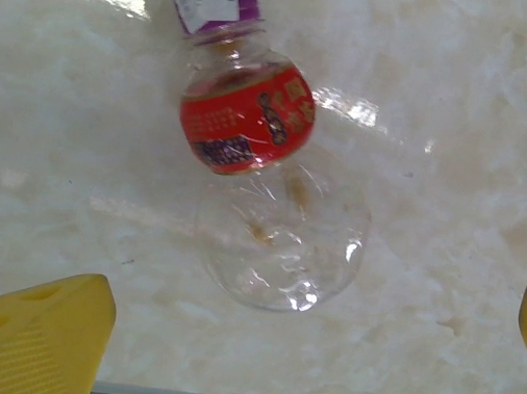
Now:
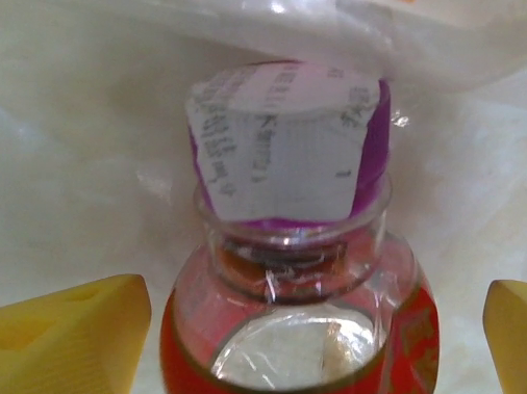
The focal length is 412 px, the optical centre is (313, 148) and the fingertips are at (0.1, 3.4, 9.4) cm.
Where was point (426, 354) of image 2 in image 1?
[305, 104]
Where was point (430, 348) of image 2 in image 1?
[307, 102]
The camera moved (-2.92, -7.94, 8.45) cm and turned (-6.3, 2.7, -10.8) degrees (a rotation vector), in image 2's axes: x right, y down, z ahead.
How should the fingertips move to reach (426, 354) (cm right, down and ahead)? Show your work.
In image 1: (305, 104)
Lens distortion: small
With the camera's turn undone = (305, 104) rotated by (6.3, -2.7, 10.8) degrees = (298, 55)
Shift in y = 55 - 354 = -299 px
Pixels from centre = 55 - 148 = -93 px
Depth = (focal length × move down - pixels from centre × move ahead) / shift = (412 × (-7.94) - (-93) × 8.45) / (-299) = (-3271.28 - (-785.85)) / (-299) = -2485.43 / (-299) = 8.3 cm
Right of the camera = (x - centre x) × depth / focal length = (426 - 313) × 8.3 / 412 = 2.3 cm
Down from the camera = (y - centre y) × depth / focal length = (354 - 148) × 8.3 / 412 = 4.2 cm
From the fingertips = (right, down, depth) - fingertips = (2.3, 4.2, 8.3) - (0.1, 3.4, 9.4) = (2.2, 0.8, -1.1) cm
If I closed now, would that point be between the fingertips? maybe
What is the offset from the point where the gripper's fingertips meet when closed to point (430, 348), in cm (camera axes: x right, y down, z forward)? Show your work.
In image 1: (307, 102)
Lens distortion: small
With the camera's turn undone = (307, 102) rotated by (6.3, -2.7, 10.8) degrees = (301, 53)
Shift in y = 53 - 348 = -295 px
Pixels from centre = 53 - 148 = -95 px
Depth = (focal length × move down - pixels from centre × move ahead) / shift = (412 × (-7.94) - (-95) × 8.45) / (-295) = (-3271.28 - (-802.75)) / (-295) = -2468.53 / (-295) = 8.4 cm
Right of the camera = (x - centre x) × depth / focal length = (430 - 313) × 8.4 / 412 = 2.4 cm
Down from the camera = (y - centre y) × depth / focal length = (348 - 148) × 8.4 / 412 = 4.1 cm
From the fingertips = (right, down, depth) - fingertips = (2.4, 4.1, 8.4) - (0.1, 3.4, 9.4) = (2.3, 0.7, -1.0) cm
If I closed now, would that point be between the fingertips? maybe
